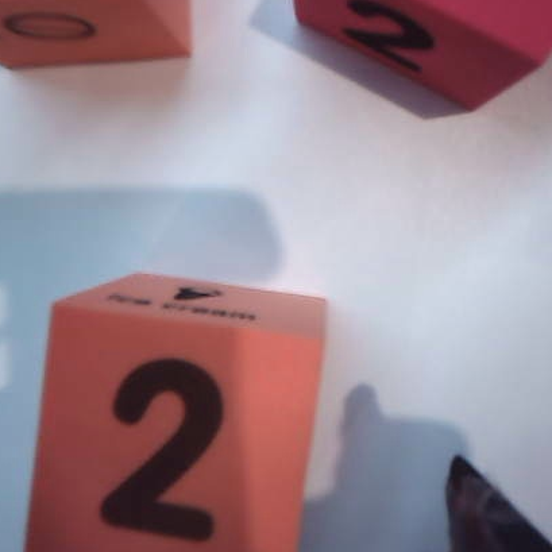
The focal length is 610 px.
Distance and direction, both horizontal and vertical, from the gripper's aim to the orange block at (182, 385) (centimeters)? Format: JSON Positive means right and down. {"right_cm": -0.5, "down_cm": -0.3}
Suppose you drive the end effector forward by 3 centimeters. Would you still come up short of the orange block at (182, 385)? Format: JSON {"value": false}
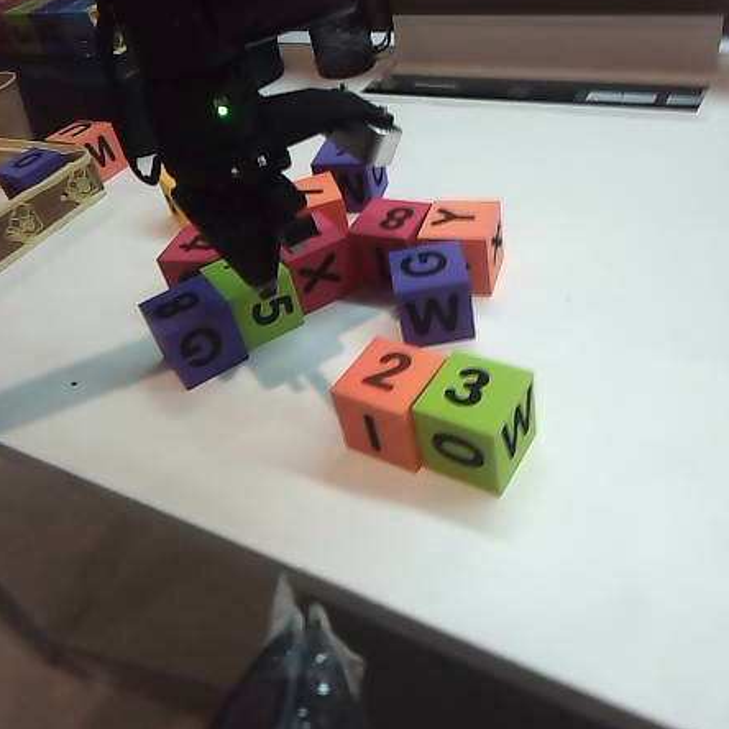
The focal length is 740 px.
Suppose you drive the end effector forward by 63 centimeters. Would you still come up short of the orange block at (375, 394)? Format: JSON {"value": false}
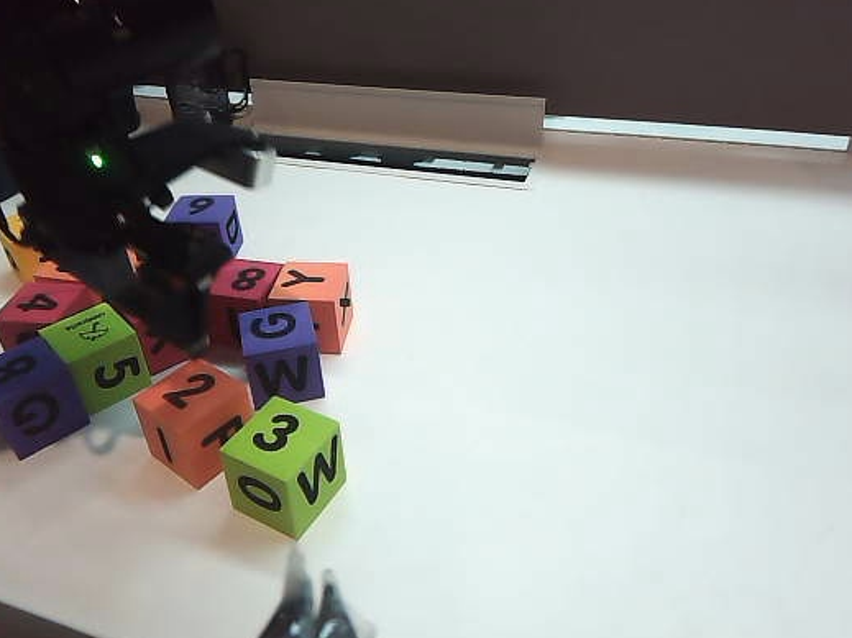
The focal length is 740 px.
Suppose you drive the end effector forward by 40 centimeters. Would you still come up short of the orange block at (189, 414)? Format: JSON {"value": false}
